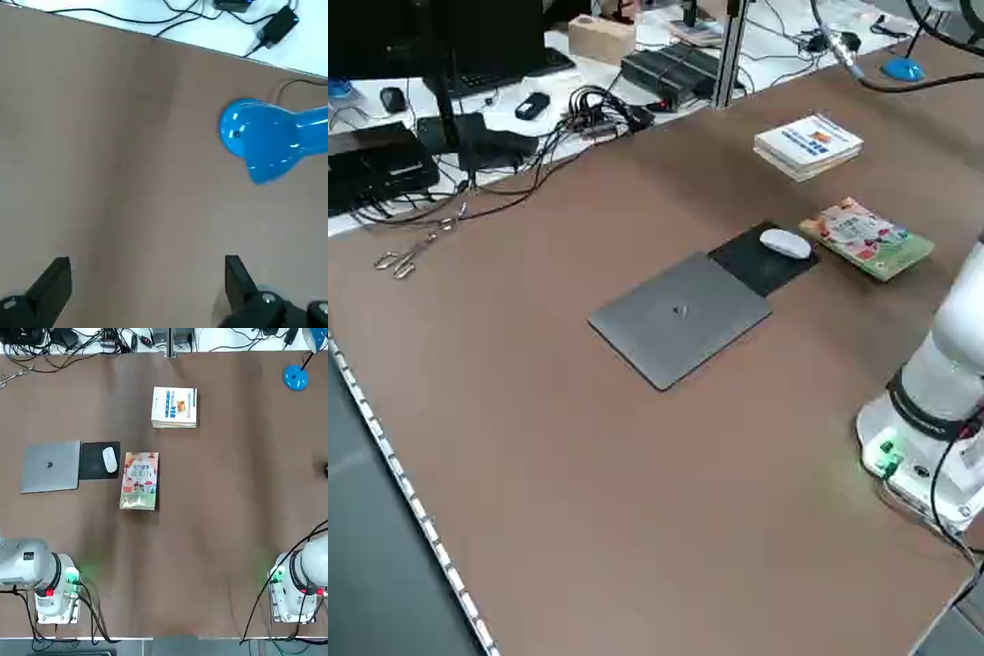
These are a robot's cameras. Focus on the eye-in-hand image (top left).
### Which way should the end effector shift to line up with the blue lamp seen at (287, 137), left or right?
Right

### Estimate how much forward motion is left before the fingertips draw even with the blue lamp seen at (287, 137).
Approximately 0.156 m

